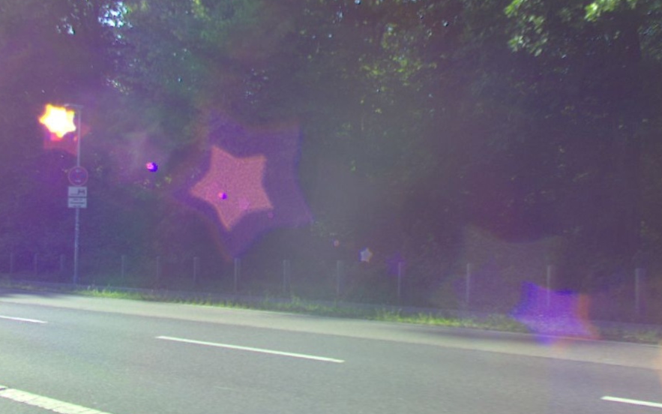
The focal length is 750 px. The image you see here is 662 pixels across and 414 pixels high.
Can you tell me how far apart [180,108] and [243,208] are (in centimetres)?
391

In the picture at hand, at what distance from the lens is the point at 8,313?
14.0 meters

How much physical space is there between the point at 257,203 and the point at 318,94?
4152 millimetres

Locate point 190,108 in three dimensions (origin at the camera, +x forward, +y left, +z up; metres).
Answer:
(21.60, 4.12, 2.78)

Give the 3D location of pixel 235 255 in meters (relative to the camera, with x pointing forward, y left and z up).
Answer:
(23.56, 3.05, -1.48)

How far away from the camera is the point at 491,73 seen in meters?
17.8

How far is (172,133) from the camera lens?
21319mm

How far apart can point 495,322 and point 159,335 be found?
582 cm

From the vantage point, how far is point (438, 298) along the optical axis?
54.2 ft

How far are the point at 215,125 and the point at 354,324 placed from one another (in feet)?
28.3

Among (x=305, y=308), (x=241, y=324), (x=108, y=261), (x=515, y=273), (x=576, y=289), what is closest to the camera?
(x=241, y=324)

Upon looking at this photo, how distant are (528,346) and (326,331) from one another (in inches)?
120

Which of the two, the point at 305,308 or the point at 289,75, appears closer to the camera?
the point at 305,308

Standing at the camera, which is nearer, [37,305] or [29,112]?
[37,305]

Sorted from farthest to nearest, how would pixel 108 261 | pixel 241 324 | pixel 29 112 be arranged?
pixel 29 112 > pixel 108 261 > pixel 241 324

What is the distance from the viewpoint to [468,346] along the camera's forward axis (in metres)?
9.53

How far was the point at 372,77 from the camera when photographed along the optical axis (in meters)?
28.4

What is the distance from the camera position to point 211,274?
22.6 m

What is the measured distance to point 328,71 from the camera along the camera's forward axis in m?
20.1

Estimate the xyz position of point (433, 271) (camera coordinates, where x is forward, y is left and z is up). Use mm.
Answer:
(17517, -2370, -1454)

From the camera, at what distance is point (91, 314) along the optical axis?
1389 cm

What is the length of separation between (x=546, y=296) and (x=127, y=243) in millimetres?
15012

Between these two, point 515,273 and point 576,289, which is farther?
point 515,273
